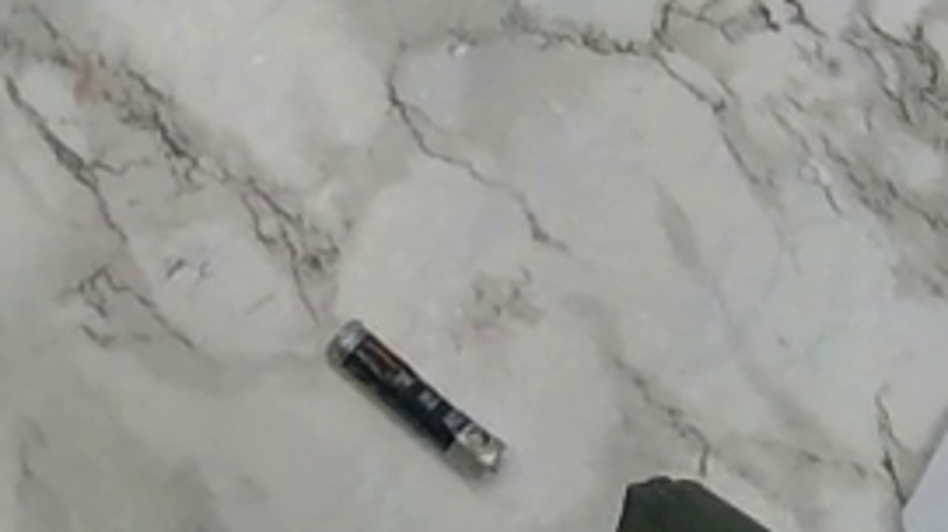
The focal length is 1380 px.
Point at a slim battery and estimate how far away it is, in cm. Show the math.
Location: (390, 379)
Opposite edges: (336, 334), (496, 470)
Span in the image = √((496 - 336)² + (470 - 334)²) = 210 px
Actual span ≈ 4.4 cm
Distance = focal length × actual span / span in the image = 1380 × 4.4 / 210 = 28.9 cm
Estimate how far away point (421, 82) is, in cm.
30.8
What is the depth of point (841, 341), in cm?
29.2
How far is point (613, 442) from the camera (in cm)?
29.0
